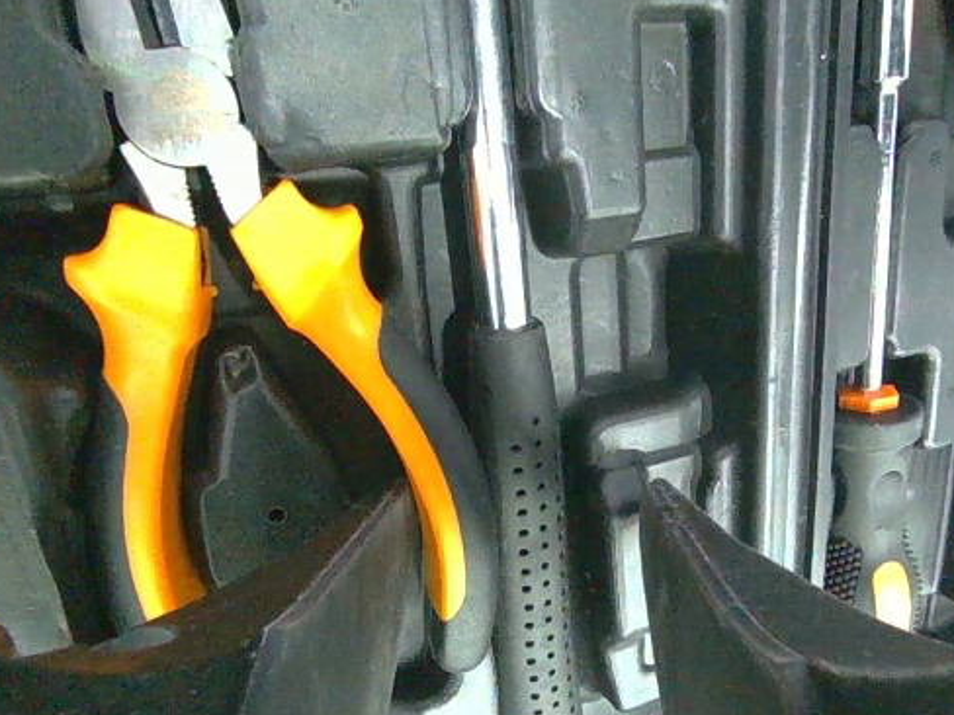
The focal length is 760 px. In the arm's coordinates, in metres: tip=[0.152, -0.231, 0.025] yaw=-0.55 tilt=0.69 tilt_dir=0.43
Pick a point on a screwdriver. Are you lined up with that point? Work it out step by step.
Screwdriver: pixel (513, 409)
Where the gripper would land if it went straight down: (523, 495)
Gap right in the picture ≈ -0.004 m
Gap up in the picture ≈ 0.020 m
Picture right, in the arm's axes = (cos(yaw), sin(yaw)) = (cos(-0.55), sin(-0.55)) = (0.853, -0.523)
Picture up, in the arm's axes = (-sin(yaw), cos(yaw)) = (0.523, 0.853)
Move = gap right * picture right + gap up * picture up = -0.004 * (0.853, -0.523) + 0.020 * (0.523, 0.853) = (0.007, 0.019) m
Goal = tip + move = (0.152, -0.231) + (0.007, 0.019) = (0.159, -0.212) m
Distance to move = sqrt(0.007^2 + 0.019^2) = 0.02025 m
Lined up (within 0.02 m)? 0.02025 >= 0.02, so no
